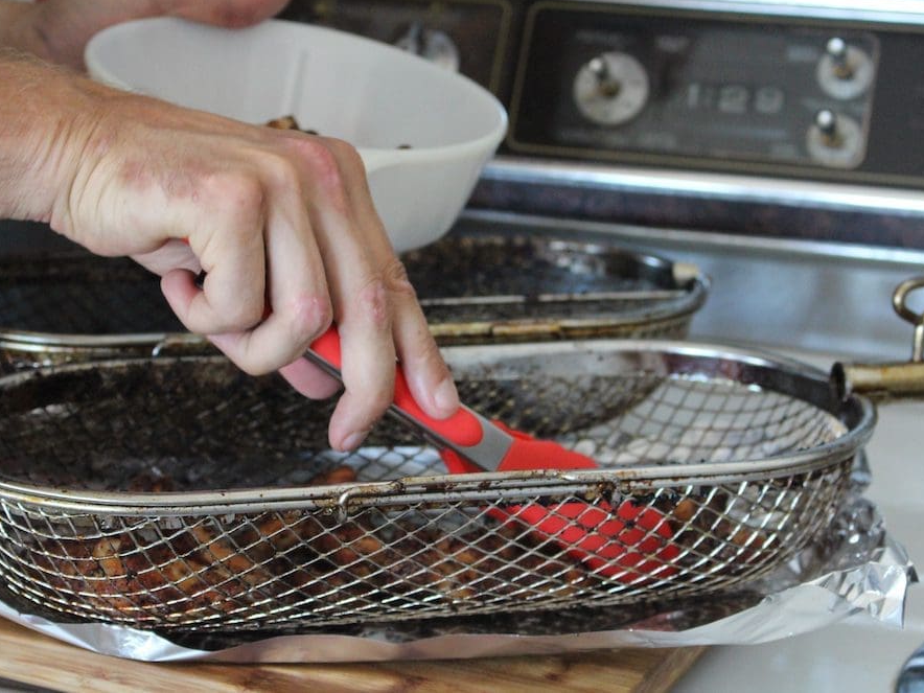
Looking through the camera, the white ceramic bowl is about 30.7 inches away.
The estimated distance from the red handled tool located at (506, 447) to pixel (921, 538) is 6.5 inches.
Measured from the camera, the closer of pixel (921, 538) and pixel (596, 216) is pixel (921, 538).
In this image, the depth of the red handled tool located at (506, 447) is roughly 24.6 inches.
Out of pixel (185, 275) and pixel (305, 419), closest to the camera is pixel (185, 275).
